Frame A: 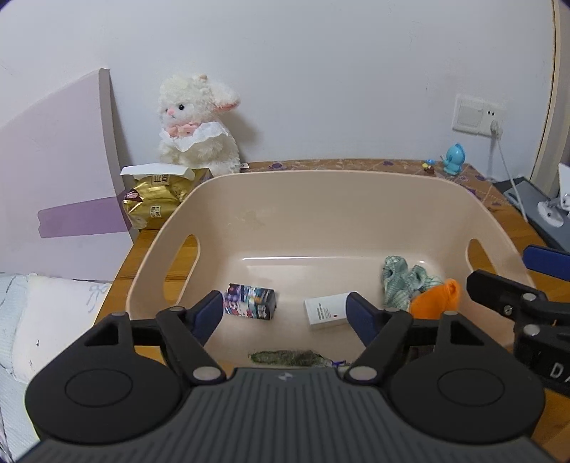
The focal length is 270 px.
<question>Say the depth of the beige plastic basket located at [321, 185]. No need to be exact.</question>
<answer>roughly 28 cm</answer>
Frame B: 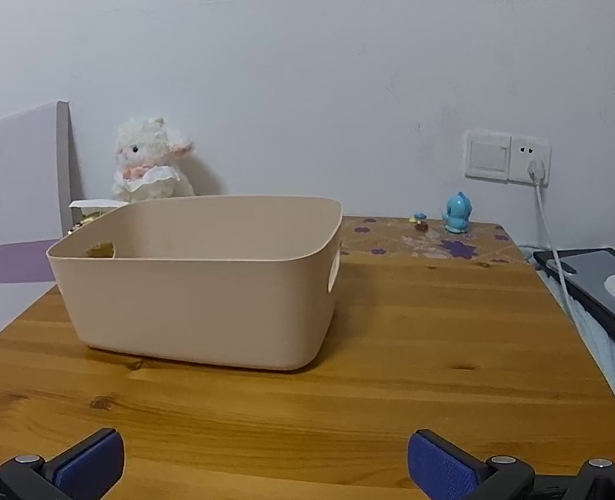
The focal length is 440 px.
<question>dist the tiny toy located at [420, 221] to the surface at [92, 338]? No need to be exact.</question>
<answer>roughly 57 cm</answer>
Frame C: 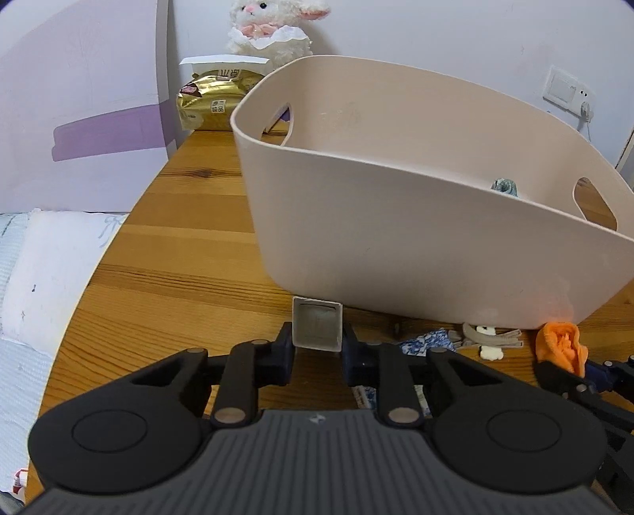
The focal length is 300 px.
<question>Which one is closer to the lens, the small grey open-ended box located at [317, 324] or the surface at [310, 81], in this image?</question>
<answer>the small grey open-ended box located at [317, 324]</answer>
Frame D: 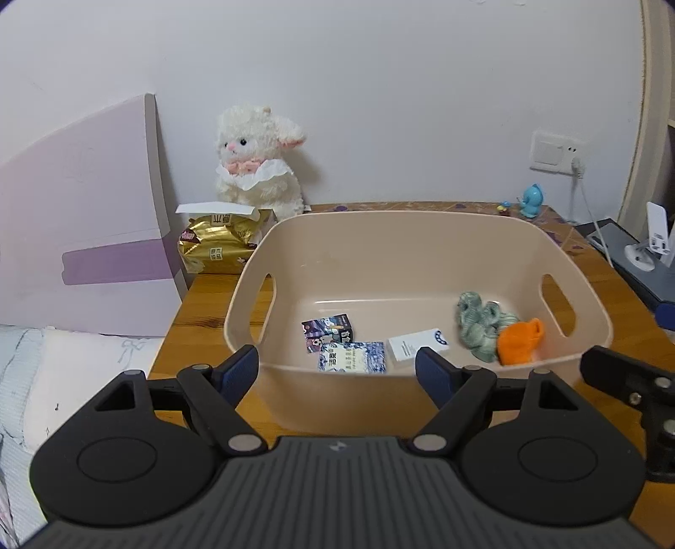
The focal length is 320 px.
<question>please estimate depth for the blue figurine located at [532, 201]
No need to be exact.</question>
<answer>roughly 55 cm</answer>
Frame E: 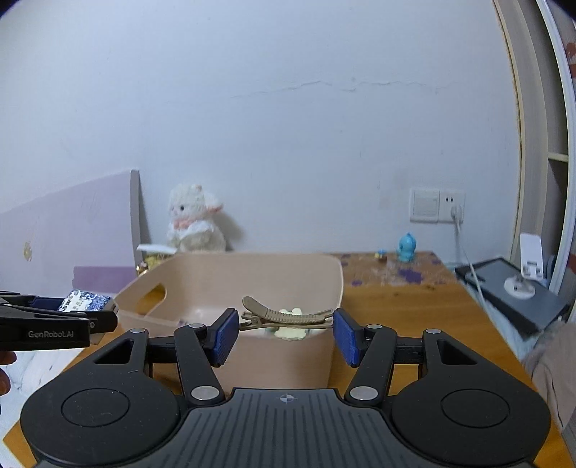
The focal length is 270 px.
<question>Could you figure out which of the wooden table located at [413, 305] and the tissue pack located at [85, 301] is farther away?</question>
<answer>the wooden table</answer>
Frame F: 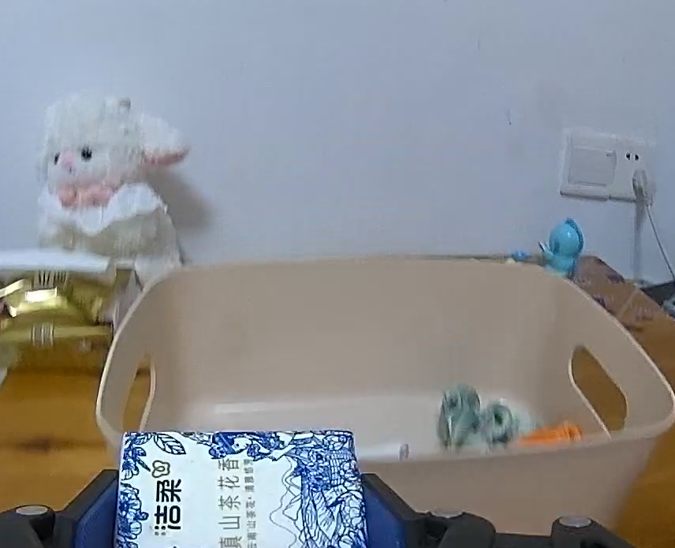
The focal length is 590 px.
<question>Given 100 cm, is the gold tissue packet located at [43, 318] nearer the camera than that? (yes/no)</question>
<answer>yes</answer>
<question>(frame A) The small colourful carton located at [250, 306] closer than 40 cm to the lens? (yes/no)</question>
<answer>yes</answer>
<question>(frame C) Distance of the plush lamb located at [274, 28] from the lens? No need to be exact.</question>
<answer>roughly 34 cm</answer>
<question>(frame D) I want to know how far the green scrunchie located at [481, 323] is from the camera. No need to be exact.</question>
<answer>roughly 30 cm</answer>
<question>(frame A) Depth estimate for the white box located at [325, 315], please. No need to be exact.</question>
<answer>roughly 25 cm</answer>
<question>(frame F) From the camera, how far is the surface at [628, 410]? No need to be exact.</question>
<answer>roughly 31 cm</answer>
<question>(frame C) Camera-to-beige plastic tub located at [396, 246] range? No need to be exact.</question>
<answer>roughly 13 cm</answer>
